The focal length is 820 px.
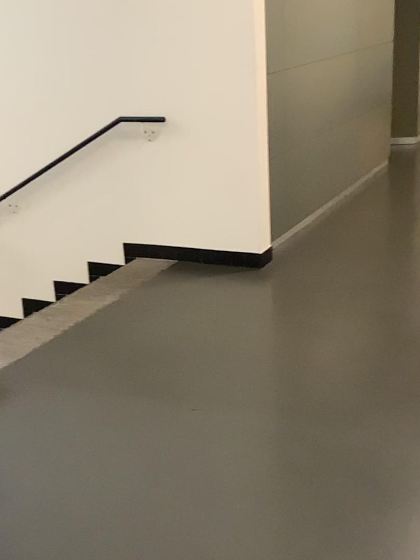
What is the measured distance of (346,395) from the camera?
10.8 feet

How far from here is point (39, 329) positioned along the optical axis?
413 centimetres

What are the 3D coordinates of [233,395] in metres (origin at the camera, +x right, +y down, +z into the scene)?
(0.09, 0.47, 3.32)

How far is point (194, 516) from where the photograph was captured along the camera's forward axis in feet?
8.28

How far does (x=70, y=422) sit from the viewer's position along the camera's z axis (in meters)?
3.14

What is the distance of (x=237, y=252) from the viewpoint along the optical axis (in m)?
4.96

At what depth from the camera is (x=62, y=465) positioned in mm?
2831

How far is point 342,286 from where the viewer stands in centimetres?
451

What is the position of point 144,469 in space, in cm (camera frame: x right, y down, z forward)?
(-22, 65, 279)

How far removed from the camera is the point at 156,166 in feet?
16.4

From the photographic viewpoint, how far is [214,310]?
4274 millimetres

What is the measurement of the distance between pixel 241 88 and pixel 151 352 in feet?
5.71

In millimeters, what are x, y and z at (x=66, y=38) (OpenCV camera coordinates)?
(-866, -1458, 4985)
